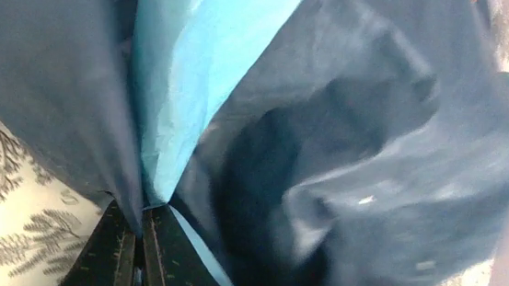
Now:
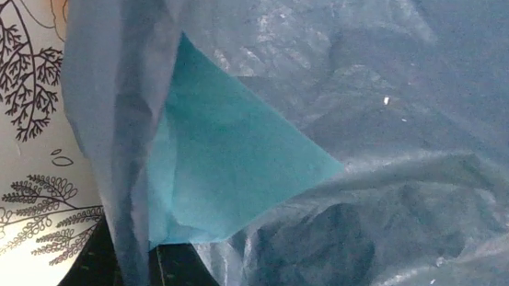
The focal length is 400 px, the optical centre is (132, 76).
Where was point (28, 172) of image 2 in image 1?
[44, 208]
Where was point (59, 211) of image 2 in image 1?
[66, 239]
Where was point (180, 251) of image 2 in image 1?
on the gripper
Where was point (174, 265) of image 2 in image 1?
on the gripper
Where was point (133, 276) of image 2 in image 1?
on the gripper
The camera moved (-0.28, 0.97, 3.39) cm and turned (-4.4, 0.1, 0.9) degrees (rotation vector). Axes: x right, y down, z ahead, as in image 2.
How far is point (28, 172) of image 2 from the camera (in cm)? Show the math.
In image 1: (44, 208)
Lens distortion: small
Without the rotation = (44, 208) rotated by (4.4, -0.1, -0.9) degrees = (47, 176)
Disparity in x = 47 - 28 = 19 px
Pixels from centre = 47 - 132 = -85 px
Depth = (focal length * move right - pixels from centre * move ahead) / disparity = (400 * (-0.28) - (-85) * 3.39) / 19 = (-112 - (-288.15)) / 19 = 176.15 / 19 = 9.3 cm
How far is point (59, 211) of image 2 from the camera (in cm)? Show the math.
In image 1: (66, 239)
Lens distortion: small
Without the rotation = (66, 239) rotated by (4.4, -0.1, -0.9) degrees = (69, 205)
Disparity in x = 69 - 59 = 10 px
Pixels from centre = 69 - 132 = -63 px
Depth = (focal length * move right - pixels from centre * move ahead) / disparity = (400 * (-0.28) - (-63) * 3.39) / 10 = (-112 - (-213.57)) / 10 = 101.57 / 10 = 10.2 cm
